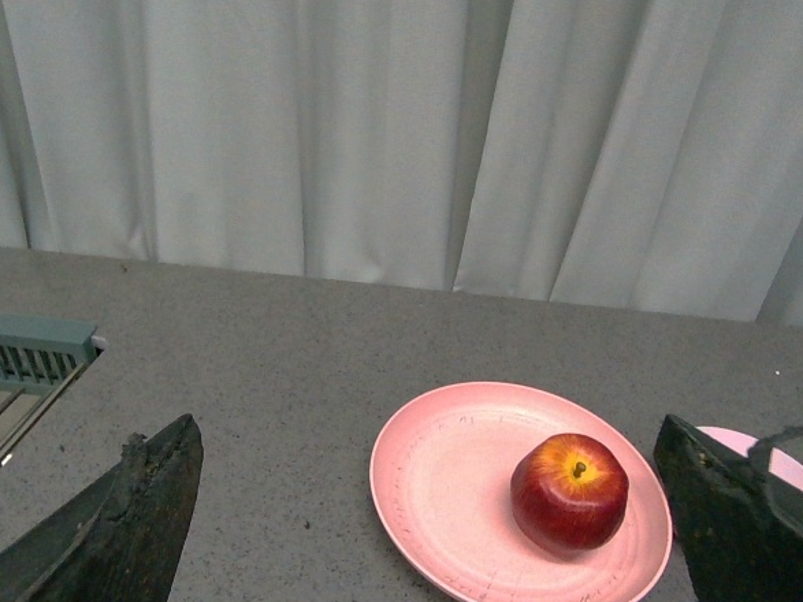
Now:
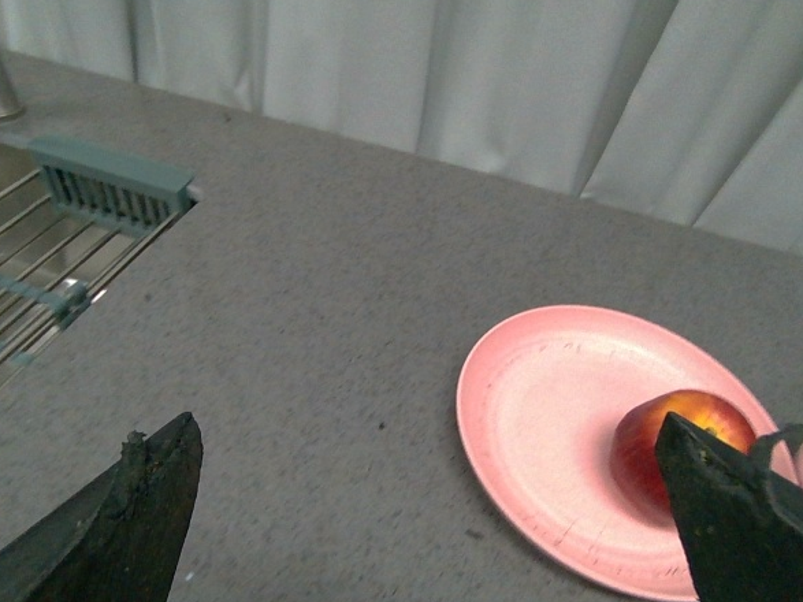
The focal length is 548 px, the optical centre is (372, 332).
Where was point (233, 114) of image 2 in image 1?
[129, 264]
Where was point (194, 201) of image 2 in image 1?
[100, 349]
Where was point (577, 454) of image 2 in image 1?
[487, 513]
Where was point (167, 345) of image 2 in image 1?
hidden
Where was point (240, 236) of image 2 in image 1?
[148, 374]
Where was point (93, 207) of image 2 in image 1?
out of view
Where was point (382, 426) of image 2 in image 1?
[308, 525]
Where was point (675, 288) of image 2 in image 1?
[544, 353]
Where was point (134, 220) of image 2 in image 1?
[39, 378]
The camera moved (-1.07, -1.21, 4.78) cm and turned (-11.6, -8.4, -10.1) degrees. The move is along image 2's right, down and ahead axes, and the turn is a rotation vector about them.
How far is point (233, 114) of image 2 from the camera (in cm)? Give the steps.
Same point in image 1: (129, 264)
Lens distortion: small
Without the rotation = (129, 264) rotated by (11.6, 8.4, 10.1) degrees = (235, 118)
Shift in y = 118 − 114 = 4 px, too small to triangulate
Depth by eye ≈ 70.7 cm
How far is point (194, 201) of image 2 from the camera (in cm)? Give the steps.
Same point in image 1: (100, 349)
Lens distortion: small
Without the rotation = (100, 349) rotated by (11.6, 8.4, 10.1) degrees = (200, 200)
Shift in x = 200 − 194 = 6 px, too small to triangulate
Depth by eye ≈ 59.2 cm
